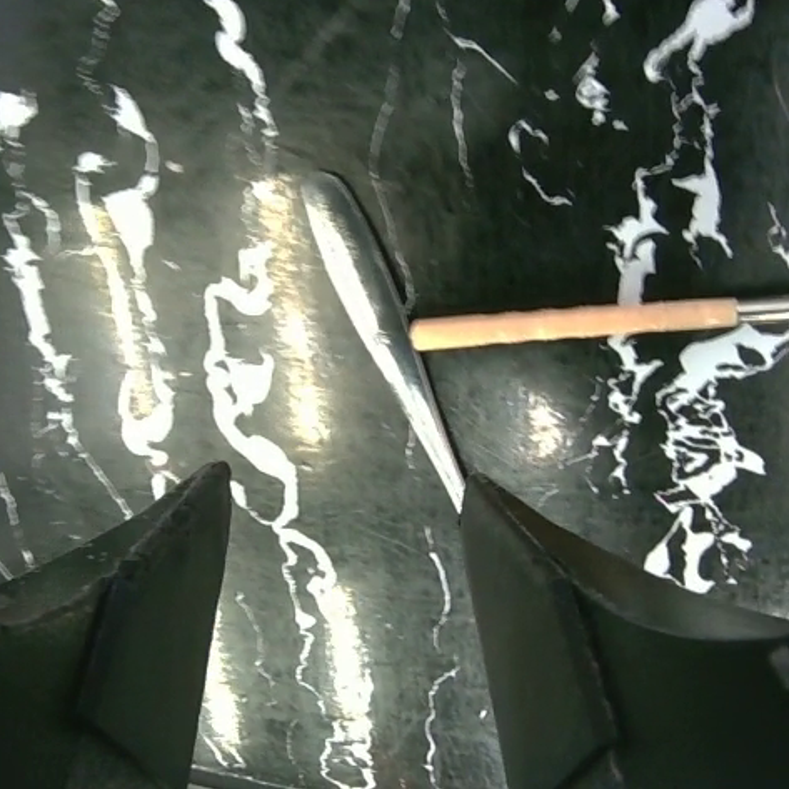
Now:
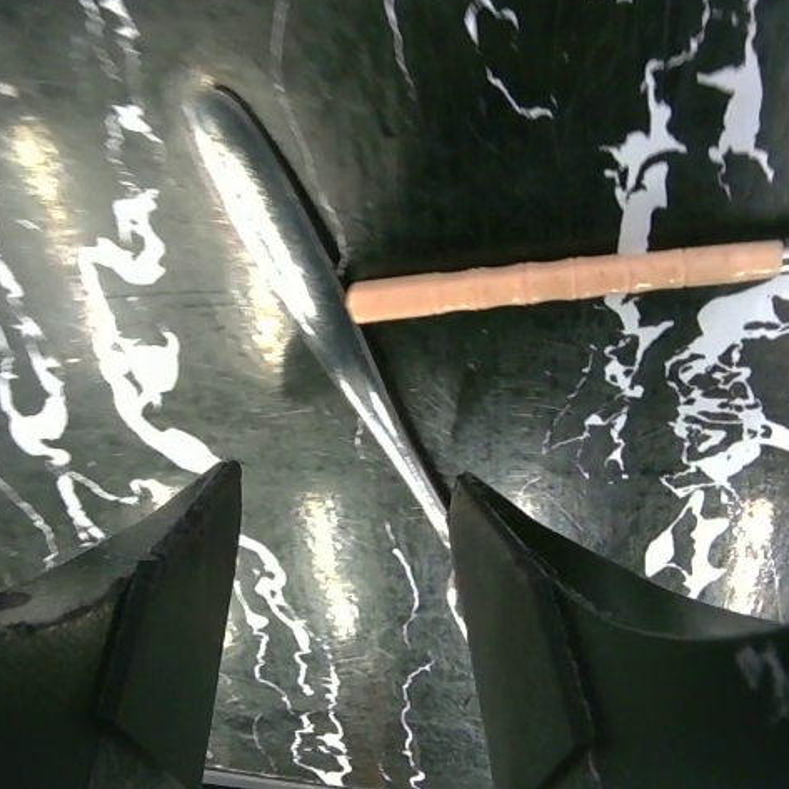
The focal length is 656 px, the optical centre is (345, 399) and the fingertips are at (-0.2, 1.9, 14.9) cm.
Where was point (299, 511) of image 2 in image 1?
[353, 513]
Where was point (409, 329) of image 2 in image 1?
[457, 358]
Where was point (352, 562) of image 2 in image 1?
[394, 564]
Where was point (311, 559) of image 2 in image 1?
[358, 560]
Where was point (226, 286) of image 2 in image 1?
[317, 318]
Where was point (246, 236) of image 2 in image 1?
[336, 280]
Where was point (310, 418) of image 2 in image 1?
[371, 430]
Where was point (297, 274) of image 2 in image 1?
[373, 311]
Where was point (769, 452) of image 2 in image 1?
[743, 475]
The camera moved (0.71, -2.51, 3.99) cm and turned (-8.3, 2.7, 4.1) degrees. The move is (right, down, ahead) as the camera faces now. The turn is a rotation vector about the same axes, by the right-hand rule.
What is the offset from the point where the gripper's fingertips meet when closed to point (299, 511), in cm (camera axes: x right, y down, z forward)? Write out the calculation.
Match in image 1: (353, 513)
Lens distortion: small
Without the rotation = (353, 513) rotated by (8.3, -2.7, -4.1) degrees = (327, 417)
Disparity in y = 417 - 511 = -94 px
Pixels from centre = 417 - 399 = 18 px
Depth = (focal length * move down - pixels from centre * move ahead) / disparity = (656 * (-2.51) - 18 * 3.99) / (-94) = (-1646.56 - 71.82) / (-94) = -1718.38 / (-94) = 18.3 cm
Right of the camera = (x - centre x) * depth / focal length = (299 - 345) * 18.3 / 656 = -1.3 cm
Down from the camera = (y - centre y) * depth / focal length = (511 - 399) * 18.3 / 656 = 3.1 cm
Offset = (right, down, depth) - fingertips = (-1.3, 3.1, 18.3) - (-0.2, 1.9, 14.9) = (-1.1, 1.2, 3.4) cm
Would closing now pinch that exact spot? no
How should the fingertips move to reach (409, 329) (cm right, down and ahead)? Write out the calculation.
Match in image 1: (457, 358)
Lens distortion: small
Without the rotation = (457, 358) rotated by (8.3, -2.7, -4.1) degrees = (421, 255)
Disparity in y = 255 - 329 = -74 px
Pixels from centre = 255 - 399 = -144 px
Depth = (focal length * move down - pixels from centre * move ahead) / disparity = (656 * (-2.51) - (-144) * 3.99) / (-74) = (-1646.56 - (-574.56)) / (-74) = -1072 / (-74) = 14.5 cm
Right of the camera = (x - centre x) * depth / focal length = (409 - 345) * 14.5 / 656 = 1.4 cm
Down from the camera = (y - centre y) * depth / focal length = (329 - 399) * 14.5 / 656 = -1.5 cm
Offset = (right, down, depth) - fingertips = (1.4, -1.5, 14.5) - (-0.2, 1.9, 14.9) = (1.6, -3.4, -0.4) cm
Would closing now pinch that exact spot? no
